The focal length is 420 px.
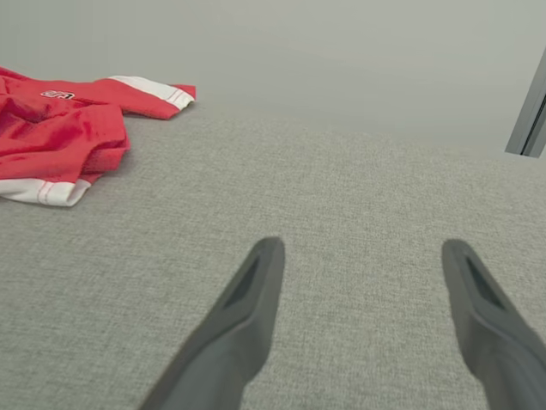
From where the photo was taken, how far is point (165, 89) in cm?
43.3

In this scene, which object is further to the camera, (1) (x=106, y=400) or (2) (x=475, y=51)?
(2) (x=475, y=51)

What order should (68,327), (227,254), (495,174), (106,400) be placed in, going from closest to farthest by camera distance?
1. (106,400)
2. (68,327)
3. (227,254)
4. (495,174)

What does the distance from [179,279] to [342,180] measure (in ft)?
0.449

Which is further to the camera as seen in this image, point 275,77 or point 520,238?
point 275,77

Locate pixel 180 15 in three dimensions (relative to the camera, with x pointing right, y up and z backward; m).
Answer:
(-0.136, 0.292, -0.705)

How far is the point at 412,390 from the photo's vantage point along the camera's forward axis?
0.545ft

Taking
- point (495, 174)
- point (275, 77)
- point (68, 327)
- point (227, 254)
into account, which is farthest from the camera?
point (275, 77)

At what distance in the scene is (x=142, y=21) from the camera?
0.727 m

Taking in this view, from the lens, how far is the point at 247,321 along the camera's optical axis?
8.0 centimetres

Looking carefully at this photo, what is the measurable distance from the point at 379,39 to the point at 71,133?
46.9 centimetres

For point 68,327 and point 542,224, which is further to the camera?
point 542,224

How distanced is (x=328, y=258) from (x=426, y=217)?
81 millimetres

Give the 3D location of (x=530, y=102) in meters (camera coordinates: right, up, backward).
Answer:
(0.415, 0.171, -0.618)

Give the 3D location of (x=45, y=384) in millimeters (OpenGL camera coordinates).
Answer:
(-85, -69, -180)

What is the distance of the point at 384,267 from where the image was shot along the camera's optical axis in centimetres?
22.6

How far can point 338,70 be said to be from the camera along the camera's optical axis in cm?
67.7

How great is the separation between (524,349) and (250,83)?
27.93 inches

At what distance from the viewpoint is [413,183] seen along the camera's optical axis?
0.308 metres

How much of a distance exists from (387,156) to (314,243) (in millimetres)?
145

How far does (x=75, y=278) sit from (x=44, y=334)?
34 millimetres

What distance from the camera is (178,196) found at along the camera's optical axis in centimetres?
28.6

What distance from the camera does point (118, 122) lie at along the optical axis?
35.4 centimetres
